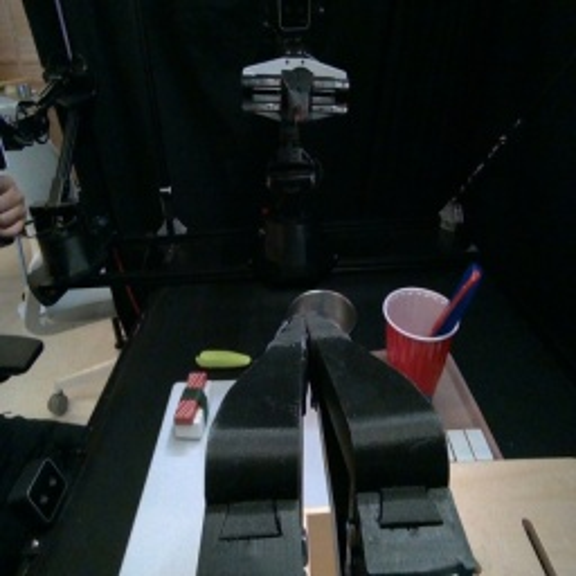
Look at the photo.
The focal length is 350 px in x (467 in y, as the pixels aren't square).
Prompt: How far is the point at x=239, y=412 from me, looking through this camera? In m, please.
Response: Roughly 0.079 meters

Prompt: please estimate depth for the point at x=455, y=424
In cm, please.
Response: Roughly 47.9 centimeters

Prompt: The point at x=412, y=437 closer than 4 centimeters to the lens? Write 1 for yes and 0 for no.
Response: 0

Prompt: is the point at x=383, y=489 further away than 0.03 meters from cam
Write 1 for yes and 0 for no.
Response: 1

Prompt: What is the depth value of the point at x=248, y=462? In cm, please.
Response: Roughly 7.1 centimeters

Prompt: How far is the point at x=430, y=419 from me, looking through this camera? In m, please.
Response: Roughly 0.075 meters

